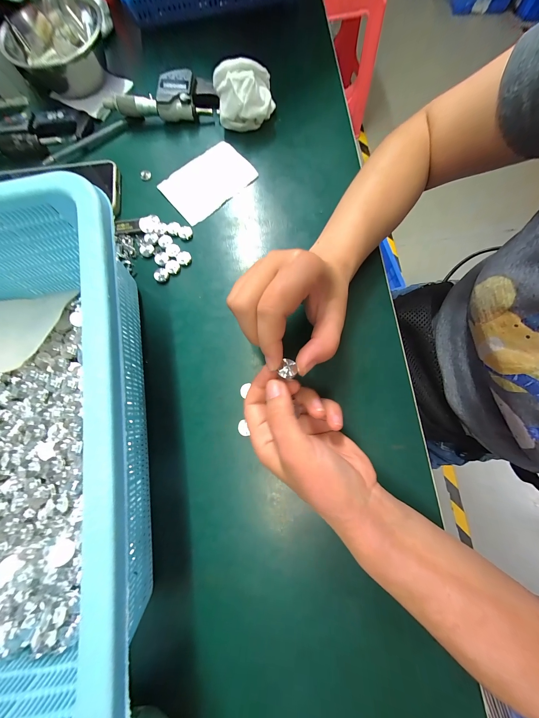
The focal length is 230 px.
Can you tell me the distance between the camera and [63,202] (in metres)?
0.176

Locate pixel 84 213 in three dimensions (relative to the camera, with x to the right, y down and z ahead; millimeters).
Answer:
(-131, -103, 164)

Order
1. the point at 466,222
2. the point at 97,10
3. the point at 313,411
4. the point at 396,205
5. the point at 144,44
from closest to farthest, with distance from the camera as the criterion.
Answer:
the point at 313,411 → the point at 396,205 → the point at 97,10 → the point at 144,44 → the point at 466,222

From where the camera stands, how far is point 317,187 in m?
0.277

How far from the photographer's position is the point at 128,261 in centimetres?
26.9

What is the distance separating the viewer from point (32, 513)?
0.185 meters

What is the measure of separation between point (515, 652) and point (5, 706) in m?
0.318

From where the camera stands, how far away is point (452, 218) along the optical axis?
0.512 meters

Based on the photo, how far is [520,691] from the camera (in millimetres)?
136

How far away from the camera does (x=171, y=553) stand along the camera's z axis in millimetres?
209

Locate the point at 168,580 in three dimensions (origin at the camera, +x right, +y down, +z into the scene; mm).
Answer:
(-90, 196, 205)

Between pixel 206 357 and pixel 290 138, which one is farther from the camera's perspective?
pixel 290 138

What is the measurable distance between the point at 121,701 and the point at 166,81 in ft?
1.787

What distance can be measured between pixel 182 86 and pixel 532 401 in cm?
49.8

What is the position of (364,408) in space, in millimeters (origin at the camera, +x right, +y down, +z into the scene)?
(95, 49, 232)

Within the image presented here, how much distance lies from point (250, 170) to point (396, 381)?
0.296 meters

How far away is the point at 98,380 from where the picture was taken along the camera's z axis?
14.7cm

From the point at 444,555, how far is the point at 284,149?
1.411 ft

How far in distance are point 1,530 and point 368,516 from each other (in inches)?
10.93

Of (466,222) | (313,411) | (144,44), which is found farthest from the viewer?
(466,222)

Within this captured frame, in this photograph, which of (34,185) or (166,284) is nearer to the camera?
(34,185)

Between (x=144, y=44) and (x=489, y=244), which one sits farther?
(x=489, y=244)

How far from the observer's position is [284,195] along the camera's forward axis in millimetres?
275
